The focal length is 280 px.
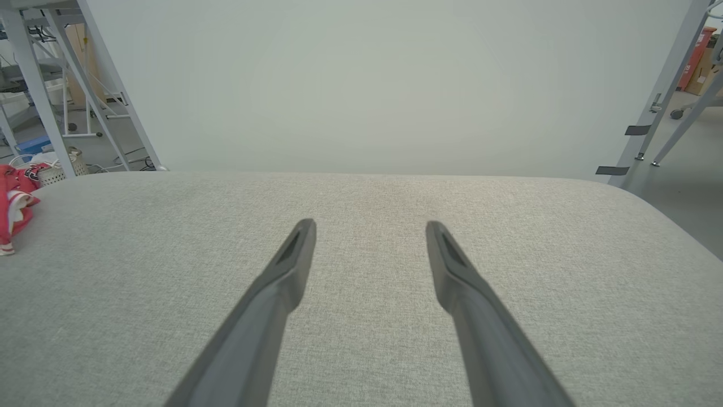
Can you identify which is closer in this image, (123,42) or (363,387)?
(363,387)

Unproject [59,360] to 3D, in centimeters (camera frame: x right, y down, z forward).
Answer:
(-24.4, 12.9, 20.8)

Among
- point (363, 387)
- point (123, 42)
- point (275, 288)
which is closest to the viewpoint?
point (275, 288)

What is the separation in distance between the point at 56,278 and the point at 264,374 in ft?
1.218

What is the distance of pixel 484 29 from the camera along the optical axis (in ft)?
1.603

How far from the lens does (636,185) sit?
3.674 ft

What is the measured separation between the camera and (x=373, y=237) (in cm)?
30.9

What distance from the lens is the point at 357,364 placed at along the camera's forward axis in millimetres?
199

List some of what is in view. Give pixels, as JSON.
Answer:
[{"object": "garment", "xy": [14, 200]}]

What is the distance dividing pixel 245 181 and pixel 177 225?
127mm

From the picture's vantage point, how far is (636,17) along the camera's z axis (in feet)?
1.436

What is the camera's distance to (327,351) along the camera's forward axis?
208 millimetres

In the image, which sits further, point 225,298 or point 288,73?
point 288,73

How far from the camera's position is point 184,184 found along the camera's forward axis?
0.442 m

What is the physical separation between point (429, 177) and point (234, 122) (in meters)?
0.509

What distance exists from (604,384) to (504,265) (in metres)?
0.113

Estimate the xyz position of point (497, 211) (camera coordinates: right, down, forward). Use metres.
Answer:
(0.174, 0.012, 0.350)

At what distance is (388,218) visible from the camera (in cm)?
33.9
